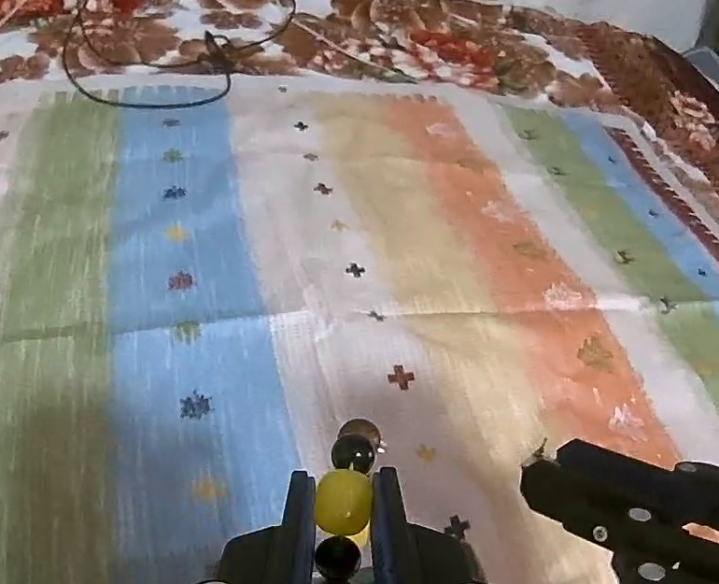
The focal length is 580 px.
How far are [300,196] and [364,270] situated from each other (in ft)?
0.358

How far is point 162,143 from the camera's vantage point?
1.803 ft

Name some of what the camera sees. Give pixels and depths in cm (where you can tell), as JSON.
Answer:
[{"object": "striped cloth", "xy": [162, 332], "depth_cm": 38.4}, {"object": "bracelet", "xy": [342, 505]}]

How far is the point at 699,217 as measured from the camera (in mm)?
756

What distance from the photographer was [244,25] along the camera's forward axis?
77.2 cm

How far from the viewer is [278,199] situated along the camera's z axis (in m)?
0.521

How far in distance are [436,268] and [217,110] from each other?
0.320 m

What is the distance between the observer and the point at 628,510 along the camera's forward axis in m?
0.143

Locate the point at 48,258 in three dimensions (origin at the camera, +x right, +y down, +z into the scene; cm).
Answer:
(-24.7, -3.2, 40.9)

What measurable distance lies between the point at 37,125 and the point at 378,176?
373mm

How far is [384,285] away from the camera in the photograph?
1.523 ft

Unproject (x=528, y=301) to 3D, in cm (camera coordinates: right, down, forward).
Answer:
(14.9, 0.6, 49.2)

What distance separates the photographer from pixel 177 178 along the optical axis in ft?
1.687

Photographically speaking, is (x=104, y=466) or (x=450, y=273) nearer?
(x=104, y=466)

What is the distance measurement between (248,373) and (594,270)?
0.376 metres

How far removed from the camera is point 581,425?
40.9cm

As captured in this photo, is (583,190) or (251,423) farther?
(583,190)

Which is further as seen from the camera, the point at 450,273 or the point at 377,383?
the point at 450,273
